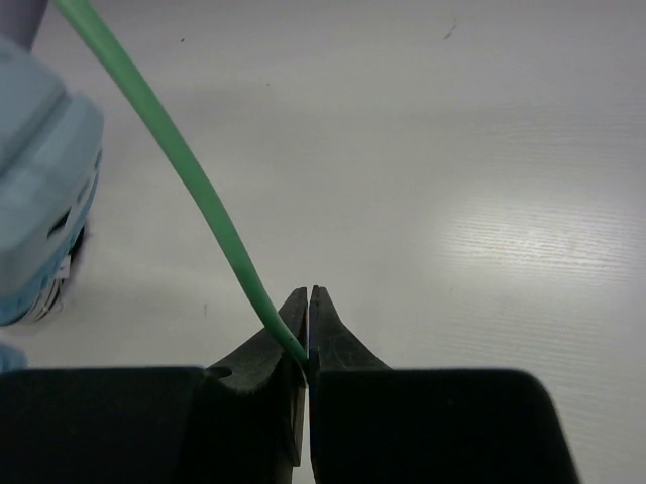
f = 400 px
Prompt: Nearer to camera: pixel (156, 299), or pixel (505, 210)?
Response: Pixel (505, 210).

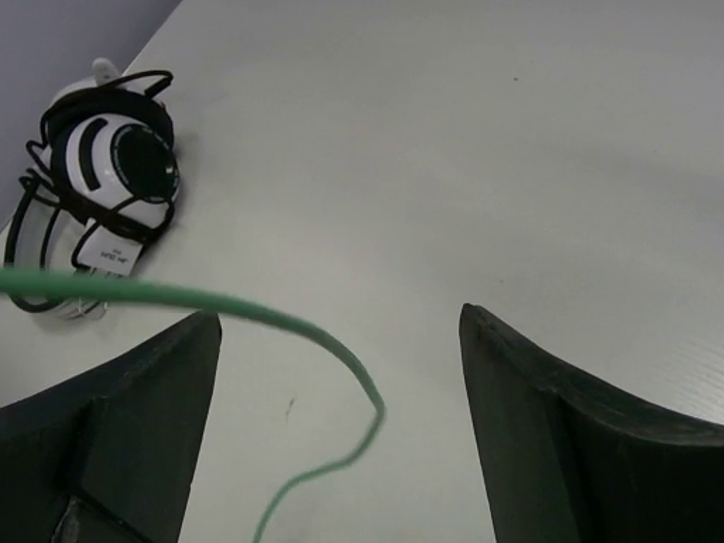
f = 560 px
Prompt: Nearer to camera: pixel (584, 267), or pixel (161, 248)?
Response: Pixel (584, 267).

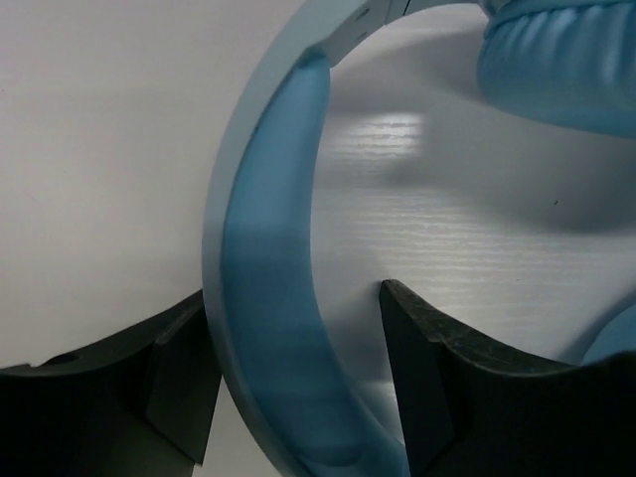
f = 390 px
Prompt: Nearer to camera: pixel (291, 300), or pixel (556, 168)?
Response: Pixel (291, 300).

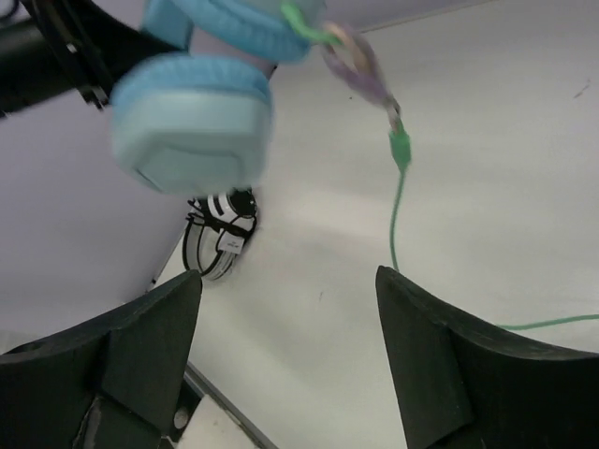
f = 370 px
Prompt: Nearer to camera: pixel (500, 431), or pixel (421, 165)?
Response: Pixel (500, 431).

